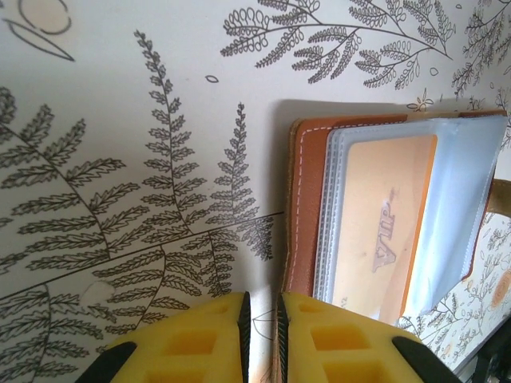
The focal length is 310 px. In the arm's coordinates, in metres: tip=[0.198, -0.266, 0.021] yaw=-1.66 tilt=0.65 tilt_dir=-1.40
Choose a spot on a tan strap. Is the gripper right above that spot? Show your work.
Tan strap: pixel (499, 201)
Where the gripper would land: (249, 293)
Offset right in the image ~ 0.169 m
Offset up in the image ~ -0.001 m
Image right, in the arm's axes = (cos(yaw), sin(yaw)) = (cos(-1.66), sin(-1.66)) = (-0.089, -0.996)
Image up, in the arm's axes = (-sin(yaw), cos(yaw)) = (0.996, -0.089)
Move = offset right * image right + offset up * image up = 0.169 * (-0.089, -0.996) + (-0.001) * (0.996, -0.089) = (-0.016, -0.168) m
Target = tip + move = (0.198, -0.266) + (-0.016, -0.168) = (0.182, -0.434) m
Distance to move = sqrt((-0.016)**2 + (-0.168)**2) = 0.169 m
Lined up (within 0.02 m)? 0.169 >= 0.02, so no
